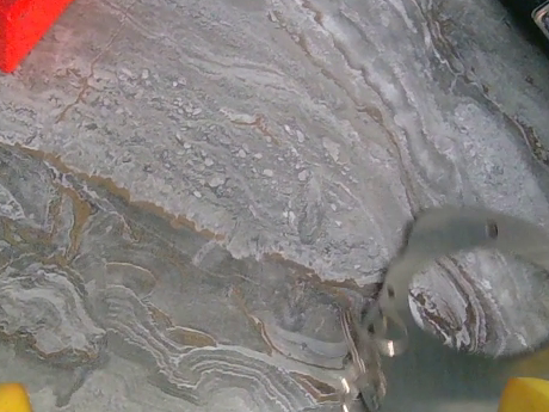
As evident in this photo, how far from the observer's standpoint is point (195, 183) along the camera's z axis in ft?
0.544

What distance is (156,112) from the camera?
0.166m

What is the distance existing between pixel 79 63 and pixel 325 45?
110mm

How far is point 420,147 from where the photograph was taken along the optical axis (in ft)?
0.755

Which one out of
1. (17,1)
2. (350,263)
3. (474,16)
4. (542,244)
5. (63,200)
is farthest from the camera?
(474,16)

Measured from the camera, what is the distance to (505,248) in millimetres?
242

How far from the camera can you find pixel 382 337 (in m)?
0.188

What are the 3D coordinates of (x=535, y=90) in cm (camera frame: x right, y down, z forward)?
(16.1, -7.1, 29.8)

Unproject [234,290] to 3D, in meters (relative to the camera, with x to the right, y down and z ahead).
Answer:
(-0.014, 0.030, 0.162)

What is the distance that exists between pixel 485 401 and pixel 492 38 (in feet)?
0.679

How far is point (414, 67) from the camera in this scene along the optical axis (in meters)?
0.245

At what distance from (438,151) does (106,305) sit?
0.173 m

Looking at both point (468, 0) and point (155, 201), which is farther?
point (468, 0)

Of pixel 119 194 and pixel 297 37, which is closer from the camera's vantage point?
pixel 119 194

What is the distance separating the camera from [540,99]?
297 millimetres

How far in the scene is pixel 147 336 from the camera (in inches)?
5.62

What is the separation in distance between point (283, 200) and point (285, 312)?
0.141 feet
